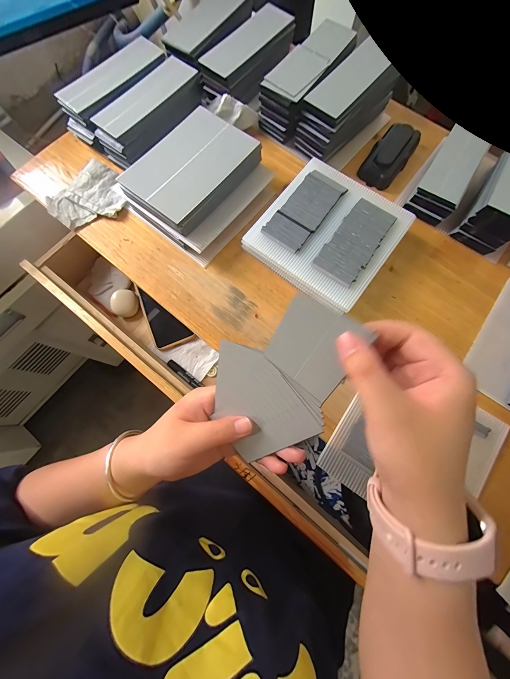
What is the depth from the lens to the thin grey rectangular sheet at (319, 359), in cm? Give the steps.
Edge pixels: (278, 324), (344, 378)
True span across the line of sight ≈ 5.5 cm
Span in pixels = √((344 − 278)² + (378 − 324)²) = 85 px
Focal length ≈ 270 px
Distance = focal length × true span / span in pixels = 270 × 5.5 / 85 = 17.5 cm
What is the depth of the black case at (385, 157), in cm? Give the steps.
Edge pixels: (410, 125), (369, 186)
True span across the line of sight ≈ 10.8 cm
Span in pixels = √((410 − 369)² + (186 − 125)²) = 73 px
Distance = focal length × true span / span in pixels = 270 × 10.8 / 73 = 39.9 cm
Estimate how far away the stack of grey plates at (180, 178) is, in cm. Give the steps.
Edge pixels: (148, 212), (234, 126)
True span across the line of sight ≈ 15.4 cm
Span in pixels = √((234 − 148)² + (212 − 126)²) = 122 px
Distance = focal length × true span / span in pixels = 270 × 15.4 / 122 = 34.1 cm
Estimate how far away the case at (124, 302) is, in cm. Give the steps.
Edge pixels: (110, 303), (139, 303)
True span across the line of sight ≈ 5.6 cm
Span in pixels = 139 − 110 = 29 px
Distance = focal length × true span / span in pixels = 270 × 5.6 / 29 = 52.1 cm
